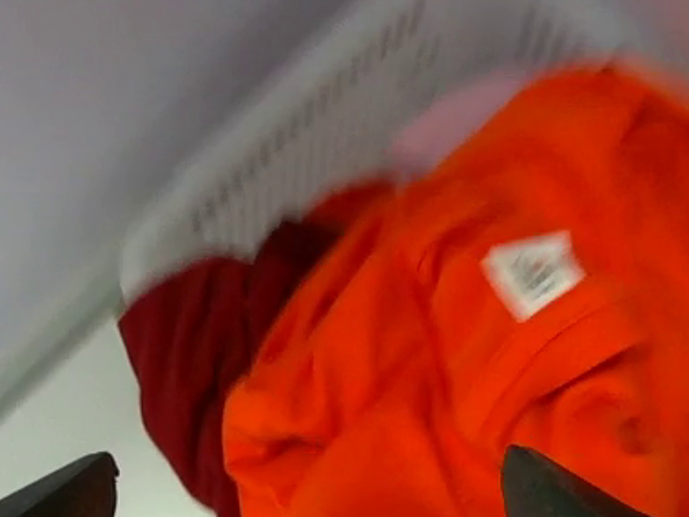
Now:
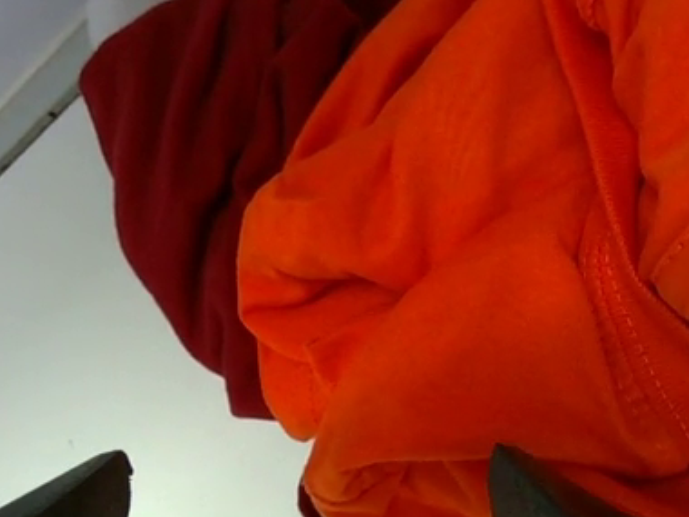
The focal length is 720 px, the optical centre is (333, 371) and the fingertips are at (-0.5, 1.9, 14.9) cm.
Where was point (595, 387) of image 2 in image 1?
[441, 495]
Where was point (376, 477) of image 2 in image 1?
out of view
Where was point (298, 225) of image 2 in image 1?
[260, 407]
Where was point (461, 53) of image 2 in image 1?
[352, 300]
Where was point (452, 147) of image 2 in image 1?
[349, 356]
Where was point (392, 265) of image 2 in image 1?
[317, 429]
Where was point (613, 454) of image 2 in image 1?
out of view
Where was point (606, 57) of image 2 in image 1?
[431, 299]
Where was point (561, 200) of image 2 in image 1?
[415, 386]
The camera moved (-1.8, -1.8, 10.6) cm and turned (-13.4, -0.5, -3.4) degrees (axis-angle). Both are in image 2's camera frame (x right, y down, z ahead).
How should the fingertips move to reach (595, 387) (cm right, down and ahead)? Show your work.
Same point in image 1: (441, 495)
Lens distortion: small
Corrected for the turn = (441, 495) rotated by (13.4, 0.5, 3.4) degrees = (443, 332)
Shift in x = 443 - 595 = -152 px
Pixels from centre = 443 - 333 = 110 px
Depth = (focal length * move right - pixels from centre * move ahead) / shift = (720 * (-1.8) - 110 * 10.6) / (-152) = (-1296 - 1166) / (-152) = -2462 / (-152) = 16.2 cm
Right of the camera = (x - centre x) * depth / focal length = (595 - 333) * 16.2 / 720 = 5.9 cm
Down from the camera = (y - centre y) * depth / focal length = (387 - 371) * 16.2 / 720 = 0.4 cm
From the fingertips = (right, down, depth) - fingertips = (5.9, 0.4, 16.2) - (-0.5, 1.9, 14.9) = (6.4, -1.5, 1.3) cm
Between the fingers? no
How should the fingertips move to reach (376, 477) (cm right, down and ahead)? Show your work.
Same point in image 1: out of view, so can't triangulate
Estimated depth ~ 18.2 cm
Right of the camera = (x - centre x) * depth / focal length = (376 - 333) * 18.2 / 720 = 1.1 cm
Down from the camera = (y - centre y) * depth / focal length = (477 - 371) * 18.2 / 720 = 2.7 cm
From the fingertips = (right, down, depth) - fingertips = (1.1, 2.7, 18.2) - (-0.5, 1.9, 14.9) = (1.6, 0.8, 3.3) cm
Between the fingers? no
